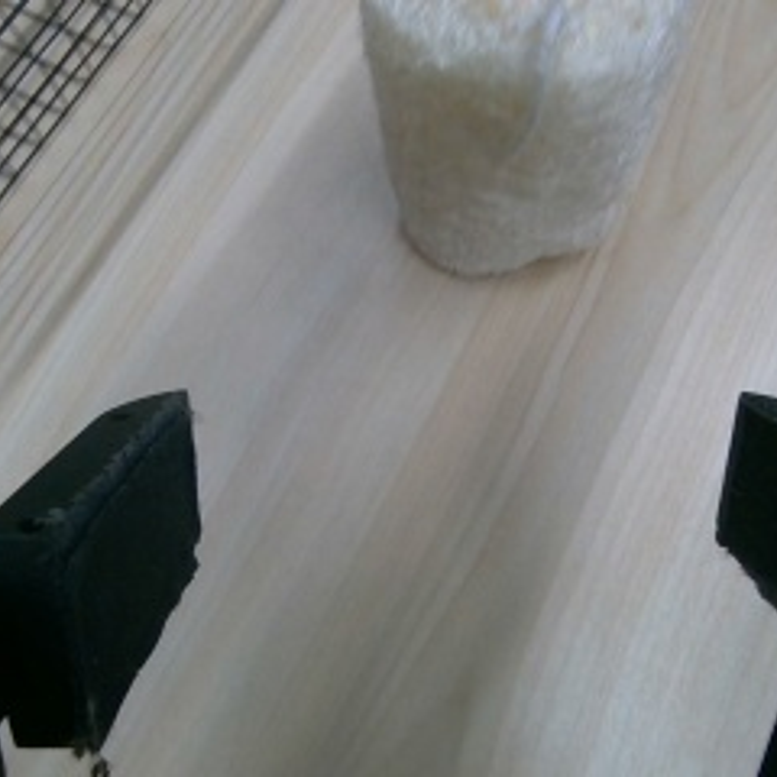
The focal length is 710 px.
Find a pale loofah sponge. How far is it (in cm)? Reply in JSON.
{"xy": [519, 82], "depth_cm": 11.7}
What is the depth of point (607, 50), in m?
0.115
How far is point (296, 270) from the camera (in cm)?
19.8
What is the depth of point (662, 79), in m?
0.130
